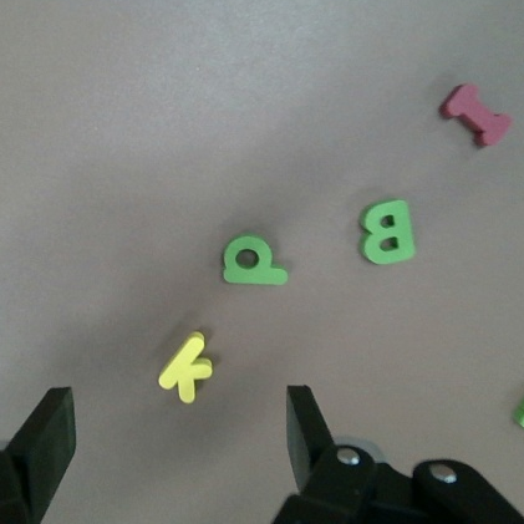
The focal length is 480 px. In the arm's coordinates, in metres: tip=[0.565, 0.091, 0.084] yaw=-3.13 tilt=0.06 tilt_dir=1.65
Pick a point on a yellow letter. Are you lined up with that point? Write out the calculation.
Yellow letter: pixel (184, 366)
Where the gripper would land: (188, 312)
Error right in the image ~ -0.002 m
Error up in the image ~ -0.026 m
Image right, in the arm's axes = (cos(yaw), sin(yaw)) = (cos(-3.13), sin(-3.13)) = (-1.000, -0.012)
Image up, in the arm's axes = (-sin(yaw), cos(yaw)) = (0.012, -1.000)
Move = error right * image right + error up * image up = -0.002 * (-1.000, -0.012) + (-0.026) * (0.012, -1.000) = (0.002, 0.026) m
New position = tip + move = (0.565, 0.091) + (0.002, 0.026) = (0.567, 0.117) m
Distance to move = sqrt(0.002**2 + 0.026**2) = 0.026 m
Lined up (within 0.02 m)? 0.026 >= 0.02, so no
